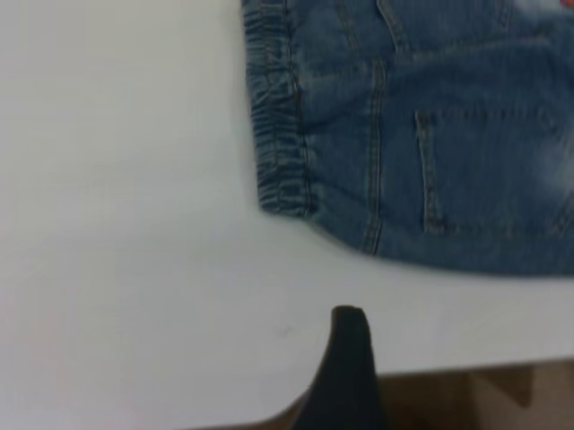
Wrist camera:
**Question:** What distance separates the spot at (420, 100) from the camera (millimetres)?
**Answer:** 453 mm

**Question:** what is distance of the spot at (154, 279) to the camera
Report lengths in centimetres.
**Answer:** 40.8 cm

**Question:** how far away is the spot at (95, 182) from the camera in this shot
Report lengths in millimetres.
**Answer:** 441 mm

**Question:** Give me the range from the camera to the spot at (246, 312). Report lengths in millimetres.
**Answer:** 398 mm

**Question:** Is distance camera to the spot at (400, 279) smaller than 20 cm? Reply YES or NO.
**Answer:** NO

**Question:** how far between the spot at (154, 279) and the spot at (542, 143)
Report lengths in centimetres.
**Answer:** 32.7 cm

